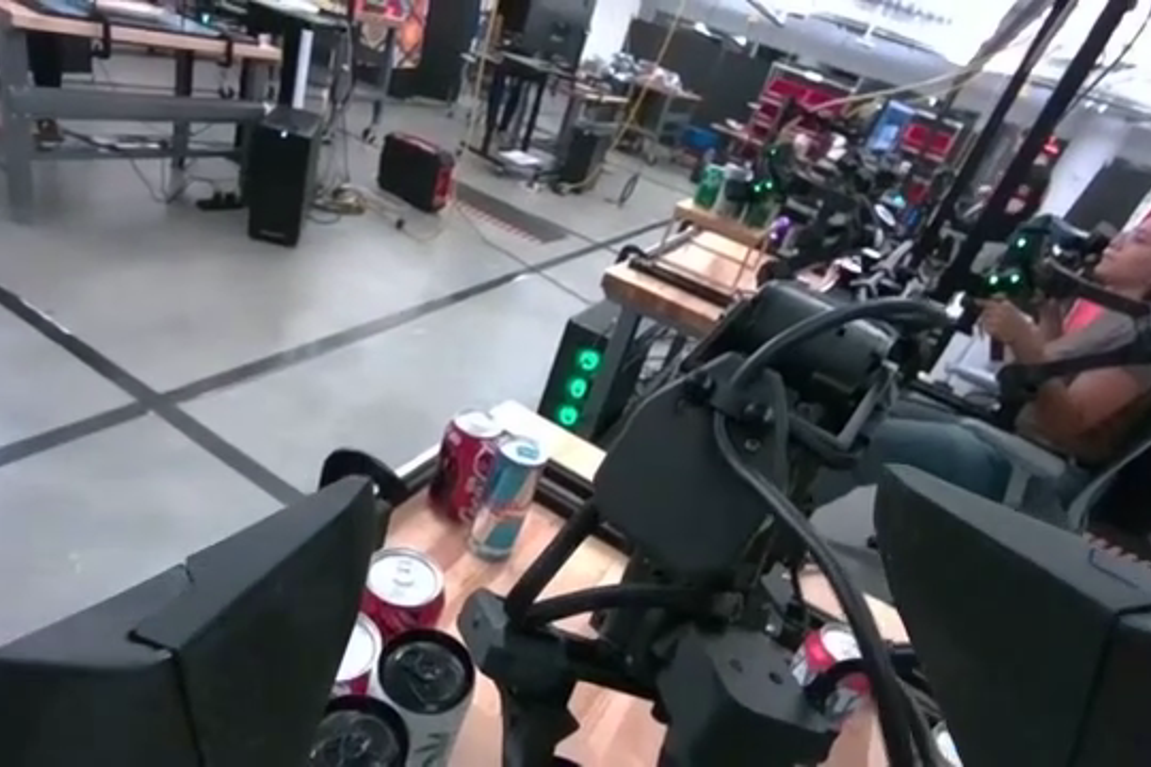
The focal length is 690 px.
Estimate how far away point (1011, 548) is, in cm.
7.6
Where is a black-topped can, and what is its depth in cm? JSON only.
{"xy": [359, 733], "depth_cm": 33.4}
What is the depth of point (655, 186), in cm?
606.5
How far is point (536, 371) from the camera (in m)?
3.136
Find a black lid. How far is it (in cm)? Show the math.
Pixel: (425, 659)
Opposite edges: (427, 631), (427, 712)
Apparent size = 712 − 631 = 81 px
Physical size ≈ 4.6 cm
Depth = focal length × physical size ÷ apparent size = 690 × 4.6 ÷ 81 = 39.2 cm
